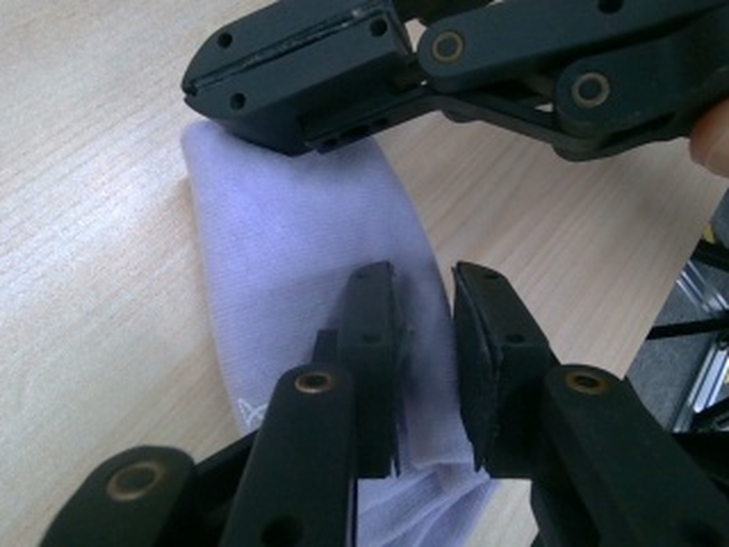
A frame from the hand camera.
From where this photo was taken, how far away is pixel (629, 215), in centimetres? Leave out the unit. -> 18.3
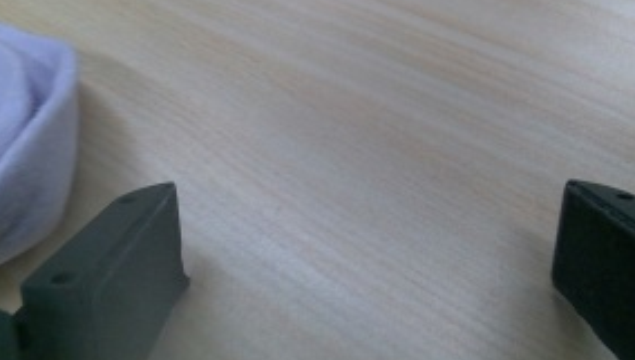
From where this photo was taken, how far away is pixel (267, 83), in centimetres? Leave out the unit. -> 12.9
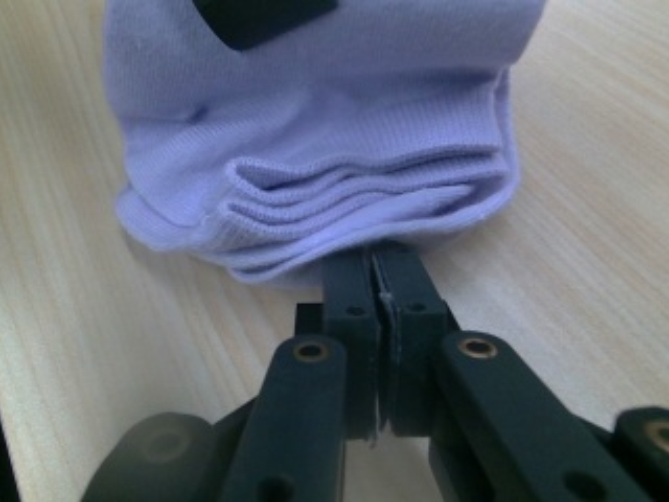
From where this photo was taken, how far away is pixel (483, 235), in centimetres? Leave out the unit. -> 12.2
